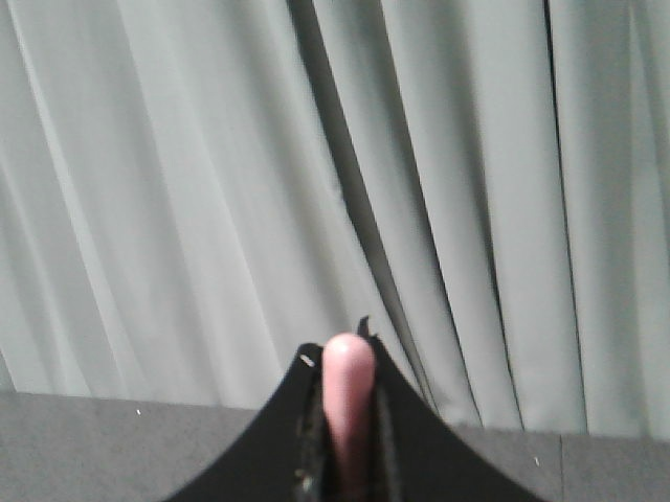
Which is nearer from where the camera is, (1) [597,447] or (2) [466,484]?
(2) [466,484]

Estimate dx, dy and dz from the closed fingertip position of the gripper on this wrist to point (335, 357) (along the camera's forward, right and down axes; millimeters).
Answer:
(-23, -2, -11)

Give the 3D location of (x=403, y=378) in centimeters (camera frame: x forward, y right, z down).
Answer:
(9.3, 1.3, 2.5)

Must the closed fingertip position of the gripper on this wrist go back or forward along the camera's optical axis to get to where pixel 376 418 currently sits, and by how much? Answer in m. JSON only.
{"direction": "back", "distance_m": 0.034}

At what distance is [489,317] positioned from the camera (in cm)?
60.0

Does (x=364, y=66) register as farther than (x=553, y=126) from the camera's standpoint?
Yes

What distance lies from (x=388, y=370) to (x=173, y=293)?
2.373ft

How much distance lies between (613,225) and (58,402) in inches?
36.13

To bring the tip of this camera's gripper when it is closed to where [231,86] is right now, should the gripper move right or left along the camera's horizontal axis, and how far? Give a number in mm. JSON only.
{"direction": "left", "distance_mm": 123}

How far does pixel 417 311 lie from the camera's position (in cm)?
61.9

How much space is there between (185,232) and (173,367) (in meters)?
0.224

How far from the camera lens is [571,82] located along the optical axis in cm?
47.7

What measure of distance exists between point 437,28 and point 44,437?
2.684ft

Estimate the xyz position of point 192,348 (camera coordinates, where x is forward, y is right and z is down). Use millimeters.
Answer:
(791, -213, 168)

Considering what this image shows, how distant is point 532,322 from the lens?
0.578 meters

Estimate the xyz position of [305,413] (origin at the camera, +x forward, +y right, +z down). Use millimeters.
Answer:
(82, -4, 28)

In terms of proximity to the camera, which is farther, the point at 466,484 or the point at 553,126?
the point at 553,126

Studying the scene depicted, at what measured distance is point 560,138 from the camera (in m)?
0.508

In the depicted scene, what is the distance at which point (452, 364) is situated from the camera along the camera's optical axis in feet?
2.068

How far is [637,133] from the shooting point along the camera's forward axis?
0.491 m

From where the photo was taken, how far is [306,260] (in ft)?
2.192

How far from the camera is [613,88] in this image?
0.482 meters

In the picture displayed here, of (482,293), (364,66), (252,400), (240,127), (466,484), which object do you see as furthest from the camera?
(252,400)

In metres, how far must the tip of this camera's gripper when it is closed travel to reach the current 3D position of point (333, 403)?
0.025

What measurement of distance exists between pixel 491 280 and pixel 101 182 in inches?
21.76

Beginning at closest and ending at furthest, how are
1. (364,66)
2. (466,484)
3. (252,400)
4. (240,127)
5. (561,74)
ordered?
(466,484), (561,74), (364,66), (240,127), (252,400)

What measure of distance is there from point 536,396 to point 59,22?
0.774m
